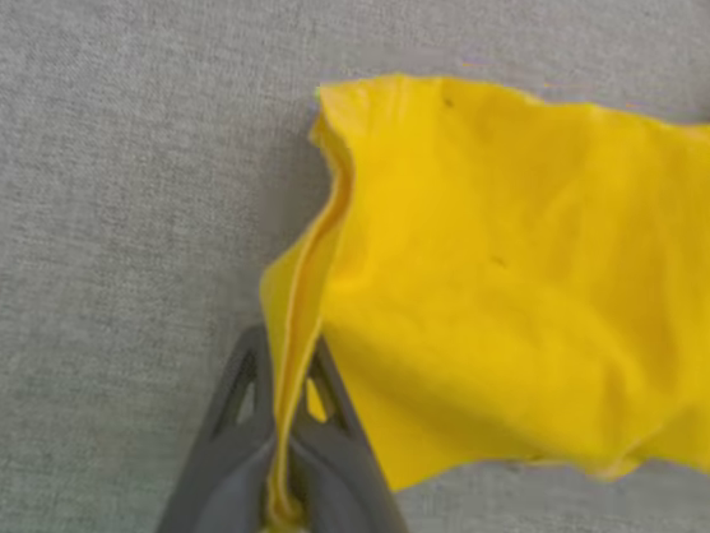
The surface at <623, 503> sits 15.8 centimeters from the camera.
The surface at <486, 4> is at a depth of 20.5 centimeters.
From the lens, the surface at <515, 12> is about 20.8 centimeters away.
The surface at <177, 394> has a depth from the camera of 12.6 centimeters.
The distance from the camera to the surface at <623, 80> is 21.4 centimeters.
